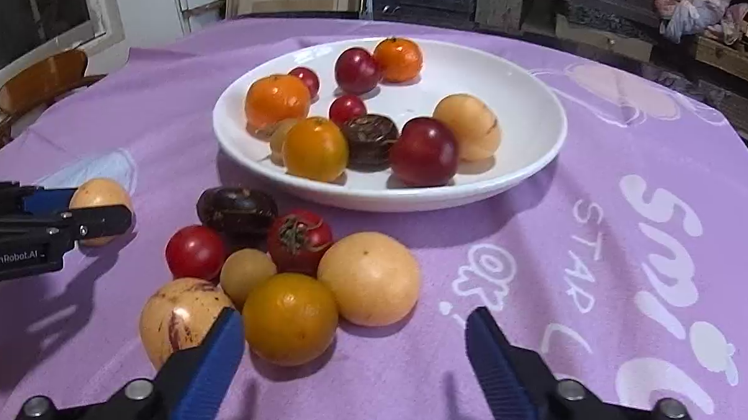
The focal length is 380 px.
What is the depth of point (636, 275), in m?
0.168
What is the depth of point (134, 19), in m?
1.151
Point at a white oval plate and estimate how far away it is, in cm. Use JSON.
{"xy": [530, 112], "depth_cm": 26.5}
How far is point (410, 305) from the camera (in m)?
0.157
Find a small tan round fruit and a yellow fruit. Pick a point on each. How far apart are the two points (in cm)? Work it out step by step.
Small tan round fruit: pixel (371, 275), depth ~ 15.0 cm
Yellow fruit: pixel (288, 314), depth ~ 13.5 cm
Gap in the image plane ~ 3.3 cm
Depth gap = 15.0 - 13.5 = 1.5 cm
Total distance = sqrt(gap in the image plane**2 + depth gap**2) = sqrt(3.3**2 + 1.5**2) = 3.6 cm
